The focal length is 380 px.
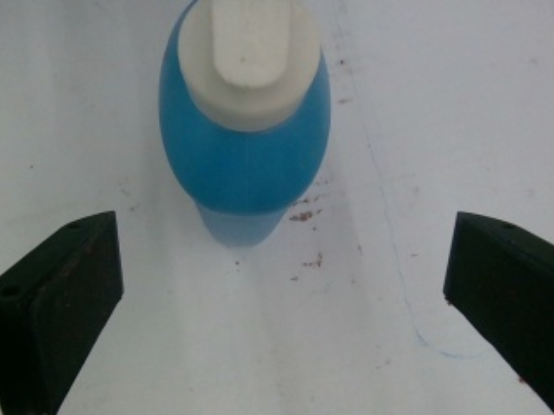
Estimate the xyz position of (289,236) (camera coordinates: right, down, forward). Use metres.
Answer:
(0.009, 0.020, 0.269)

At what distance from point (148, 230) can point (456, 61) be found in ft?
0.883

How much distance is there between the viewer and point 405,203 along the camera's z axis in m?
0.283

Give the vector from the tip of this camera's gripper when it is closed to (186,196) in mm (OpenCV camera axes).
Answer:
(-65, -14, 152)

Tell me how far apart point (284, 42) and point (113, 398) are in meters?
0.255

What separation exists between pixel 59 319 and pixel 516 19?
38.3 centimetres

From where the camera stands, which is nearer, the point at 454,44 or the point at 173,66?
the point at 173,66

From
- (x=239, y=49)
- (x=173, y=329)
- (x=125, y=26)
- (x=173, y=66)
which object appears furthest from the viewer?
(x=125, y=26)

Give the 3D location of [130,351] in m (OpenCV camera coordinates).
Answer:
(-0.098, 0.097, 0.245)

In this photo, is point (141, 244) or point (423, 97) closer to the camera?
point (141, 244)

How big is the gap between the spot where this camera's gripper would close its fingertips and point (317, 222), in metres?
0.163

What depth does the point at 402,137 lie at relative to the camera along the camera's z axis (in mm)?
290

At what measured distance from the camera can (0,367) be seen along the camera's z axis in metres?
0.058

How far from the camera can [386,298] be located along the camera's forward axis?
0.889 ft

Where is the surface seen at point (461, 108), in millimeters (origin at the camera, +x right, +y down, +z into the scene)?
(141, -76, 299)

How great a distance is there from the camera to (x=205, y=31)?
78 millimetres

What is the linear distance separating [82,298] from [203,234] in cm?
18.9

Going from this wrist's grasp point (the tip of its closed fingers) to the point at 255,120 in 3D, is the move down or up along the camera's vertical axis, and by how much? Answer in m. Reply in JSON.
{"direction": "up", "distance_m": 0.026}

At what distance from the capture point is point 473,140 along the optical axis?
11.67 inches

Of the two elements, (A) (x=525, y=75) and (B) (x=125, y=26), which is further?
(A) (x=525, y=75)

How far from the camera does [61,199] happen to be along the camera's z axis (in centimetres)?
25.4

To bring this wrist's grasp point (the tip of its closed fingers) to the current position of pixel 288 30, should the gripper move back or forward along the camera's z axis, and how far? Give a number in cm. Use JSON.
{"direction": "back", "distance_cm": 3.8}

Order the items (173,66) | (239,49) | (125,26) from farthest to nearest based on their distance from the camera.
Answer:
(125,26)
(173,66)
(239,49)

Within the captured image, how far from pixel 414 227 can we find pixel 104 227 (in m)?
0.241

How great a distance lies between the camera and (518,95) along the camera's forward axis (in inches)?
12.07

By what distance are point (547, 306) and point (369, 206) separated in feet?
0.683

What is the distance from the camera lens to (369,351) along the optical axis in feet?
0.867
